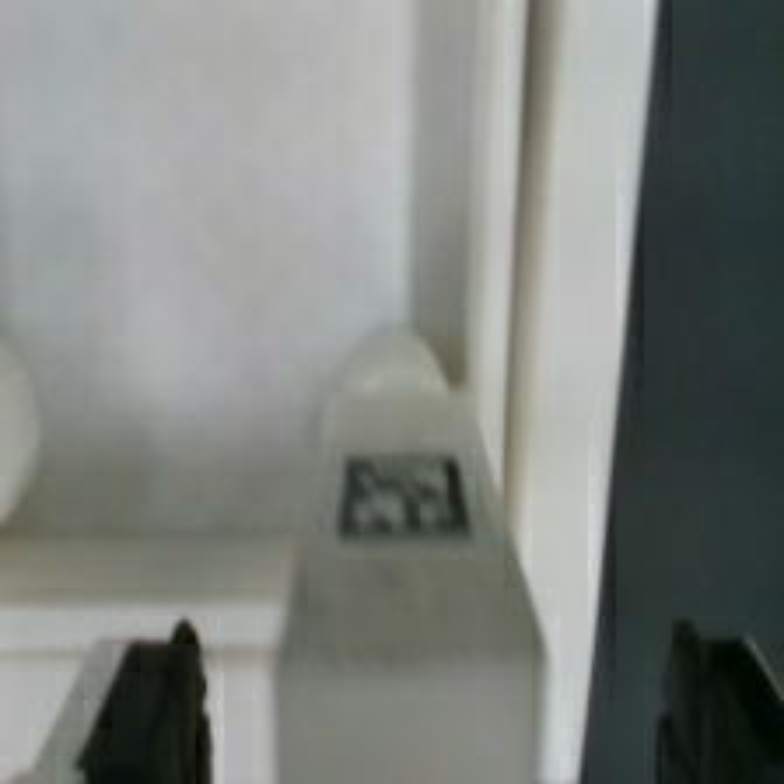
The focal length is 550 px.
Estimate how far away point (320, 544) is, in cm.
8.4
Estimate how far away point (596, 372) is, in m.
0.131
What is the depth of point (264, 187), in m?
0.148
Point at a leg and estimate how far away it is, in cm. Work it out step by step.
Pixel: (414, 526)
Edges: (302, 560), (512, 560)
Span in pixels = 512 − 302 = 210 px
Physical span ≈ 3.1 cm
Distance from the camera = focal length × physical span ÷ span in pixels = 550 × 3.1 ÷ 210 = 8.1 cm
